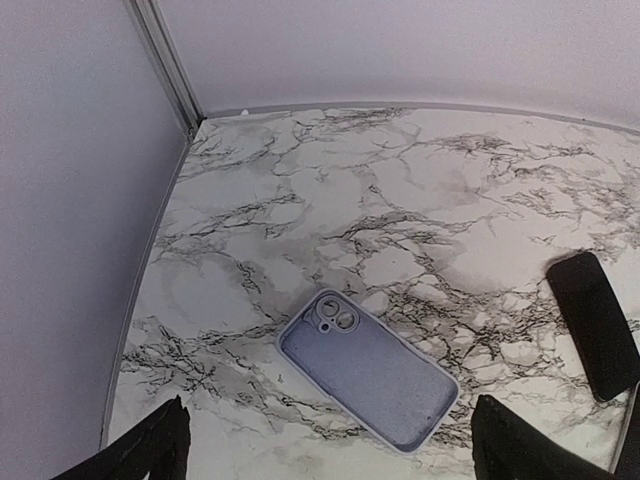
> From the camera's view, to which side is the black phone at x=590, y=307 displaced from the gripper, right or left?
right
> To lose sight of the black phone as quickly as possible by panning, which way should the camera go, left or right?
left
